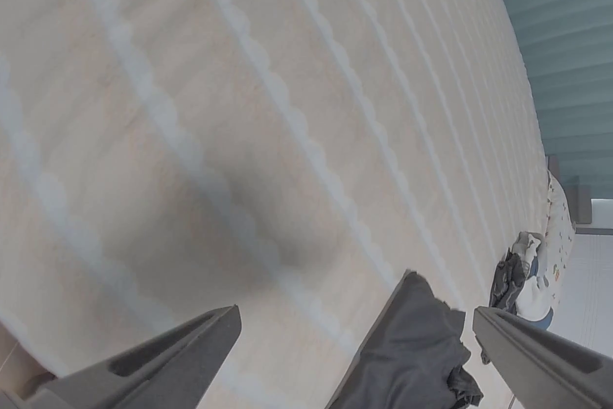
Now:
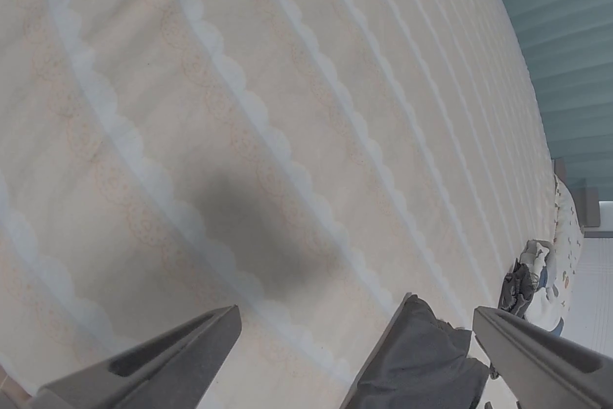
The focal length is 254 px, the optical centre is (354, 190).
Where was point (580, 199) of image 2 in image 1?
[573, 195]
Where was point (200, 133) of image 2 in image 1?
[228, 108]
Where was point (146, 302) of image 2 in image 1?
[172, 263]
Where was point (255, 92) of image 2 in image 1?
[278, 73]
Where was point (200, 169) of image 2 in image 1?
[228, 140]
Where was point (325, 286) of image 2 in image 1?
[335, 256]
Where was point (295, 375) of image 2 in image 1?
[305, 341]
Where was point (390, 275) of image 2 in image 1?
[393, 250]
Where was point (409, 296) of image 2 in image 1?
[408, 272]
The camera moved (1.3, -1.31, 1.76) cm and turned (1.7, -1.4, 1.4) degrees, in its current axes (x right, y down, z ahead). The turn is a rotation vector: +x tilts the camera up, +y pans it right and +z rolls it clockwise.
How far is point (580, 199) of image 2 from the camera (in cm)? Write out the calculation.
In image 1: (573, 195)
Lens distortion: too large to triangulate
Estimated depth ≈ 131.2 cm
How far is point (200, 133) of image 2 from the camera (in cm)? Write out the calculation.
In image 1: (228, 108)
Lens distortion: too large to triangulate
Estimated depth ≈ 13.5 cm
